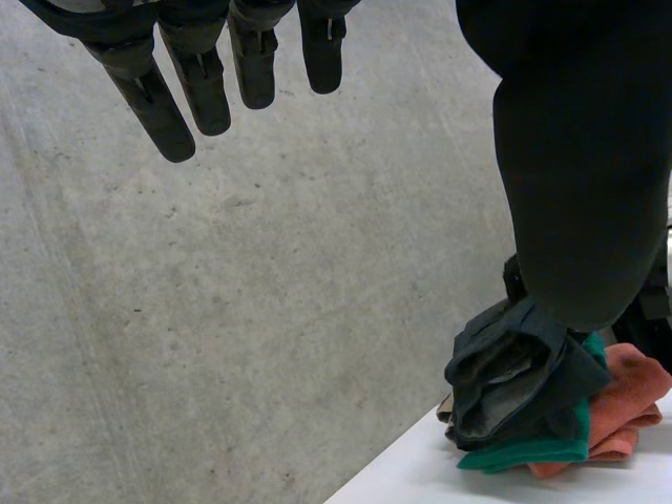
- Pick the nearer of the surface at (x=271, y=478) and the surface at (x=411, y=61). Tell me briefly.
- The surface at (x=271, y=478).
- Quick one: depth of the surface at (x=438, y=26)? No need to be exact. Tell me briefly.
- Roughly 152 centimetres from the viewpoint.
- Is the surface at (x=381, y=60) more distant from the camera than 50 centimetres? (Y/N)
- Y
- what is distance of the surface at (x=59, y=66) to the camera
No need to be exact. Tell me briefly.
- Around 66 centimetres.
- distance camera the surface at (x=403, y=27)
No need to be exact. Tell me briefly.
- Its depth is about 136 centimetres.
- Estimate the distance between the camera and the surface at (x=452, y=343). No need to be exact. Tell me briefly.
- Around 106 centimetres.
- Taking depth into account, what's the distance between the surface at (x=452, y=343) and the surface at (x=403, y=27)? No need to be exact. Tell me briefly.
- Roughly 104 centimetres.
